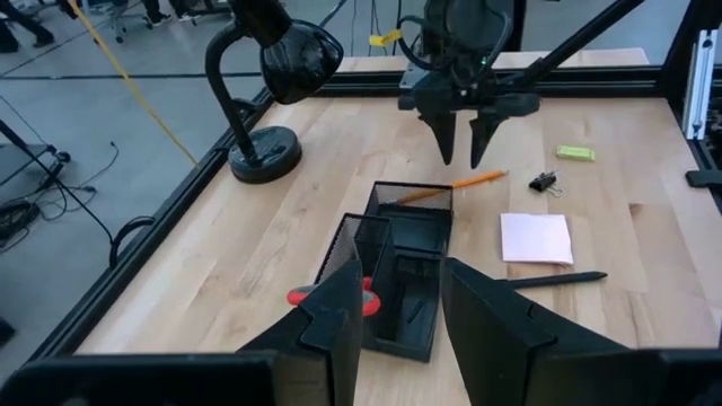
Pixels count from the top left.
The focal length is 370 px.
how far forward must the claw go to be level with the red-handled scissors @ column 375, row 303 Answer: ~13.8 cm
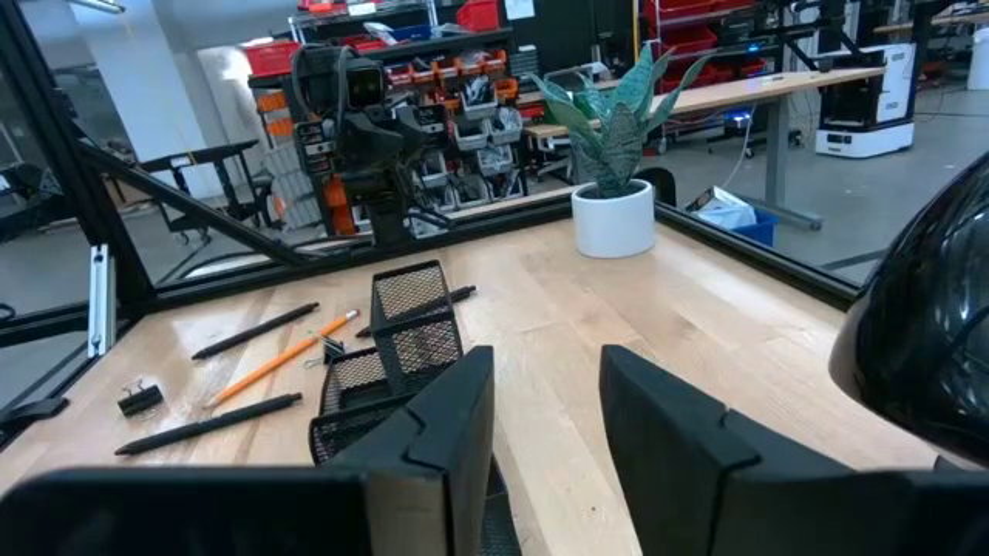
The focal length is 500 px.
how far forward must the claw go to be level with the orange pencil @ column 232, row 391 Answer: ~29.8 cm
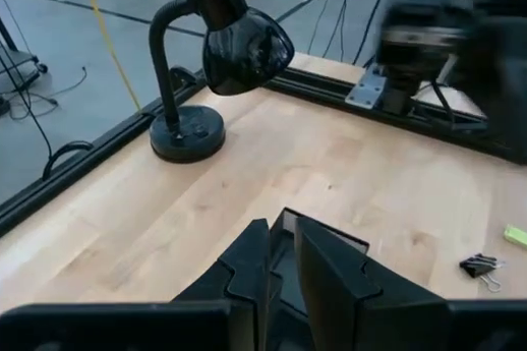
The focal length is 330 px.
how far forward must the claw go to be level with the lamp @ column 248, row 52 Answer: ~34.1 cm
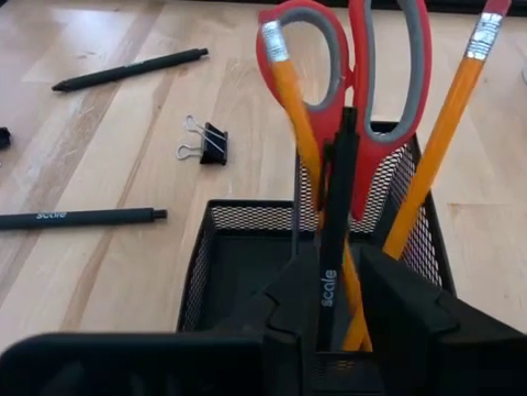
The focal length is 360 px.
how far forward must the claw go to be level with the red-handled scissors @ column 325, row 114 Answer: ~5.4 cm
